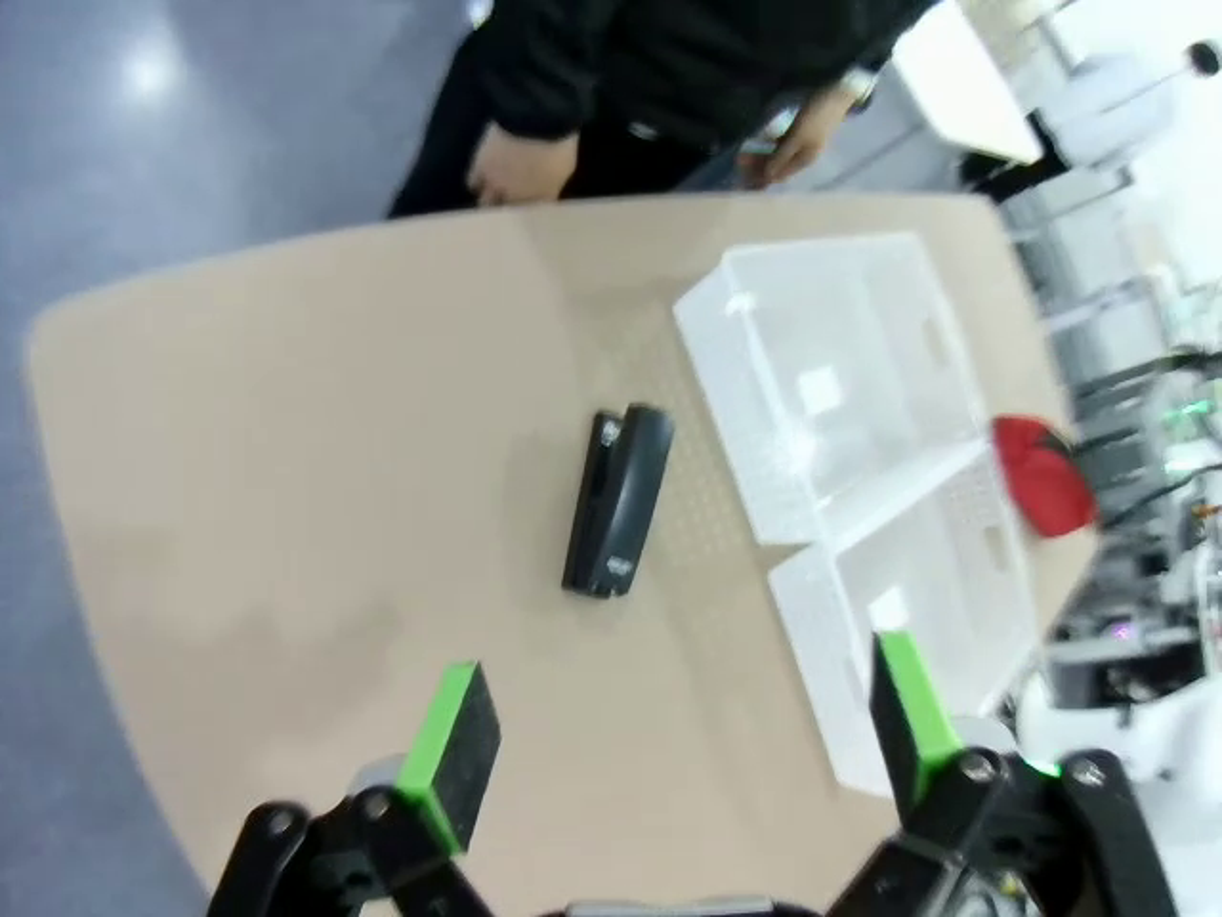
Along its longest axis, how long is the stapler? Answer: 0.117 meters
Need depth of the stapler from the camera. Answer: 0.400 meters
